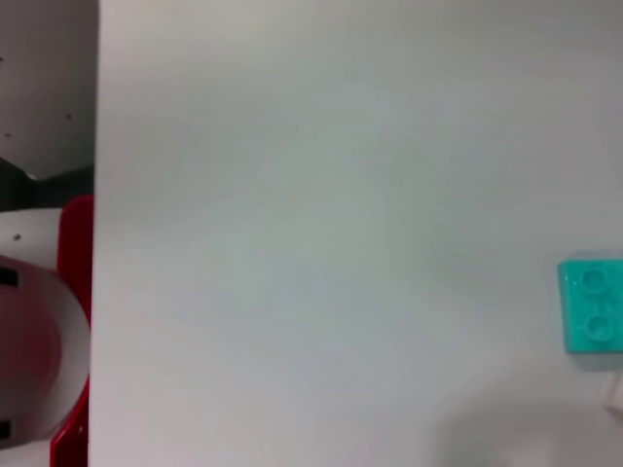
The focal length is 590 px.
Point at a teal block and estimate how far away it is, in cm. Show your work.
Location: (591, 305)
Endpoints: (590, 259), (590, 354)
Size in the image = 354 - 259 = 95 px
Physical size ≈ 3.2 cm
Depth = focal length · physical size / size in the image = 590 · 3.2 / 95 = 19.9 cm
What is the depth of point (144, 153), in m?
0.246
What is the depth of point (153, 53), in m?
0.256
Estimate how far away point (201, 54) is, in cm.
25.3
